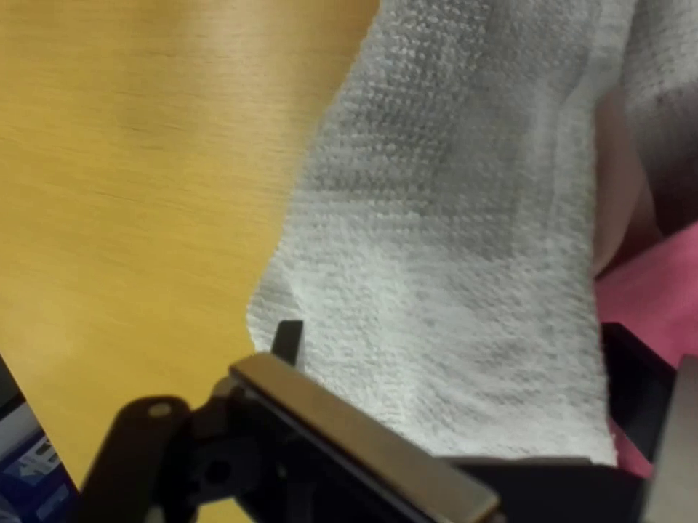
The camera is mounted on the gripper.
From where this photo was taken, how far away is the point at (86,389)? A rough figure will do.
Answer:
About 0.61 m.
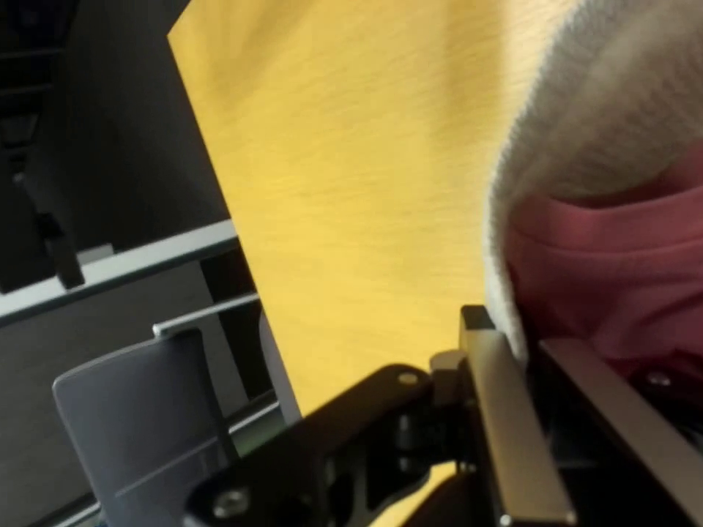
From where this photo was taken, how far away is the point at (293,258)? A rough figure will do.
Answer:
About 0.49 m.
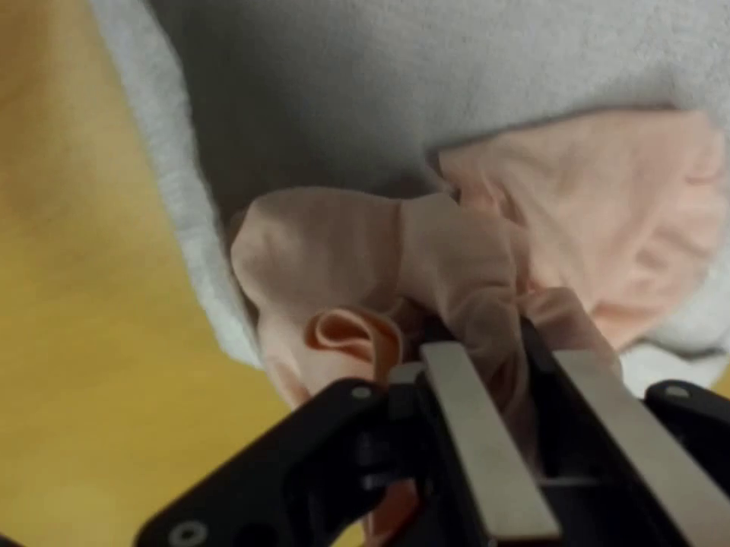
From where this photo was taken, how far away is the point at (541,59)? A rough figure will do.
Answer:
About 0.24 m.
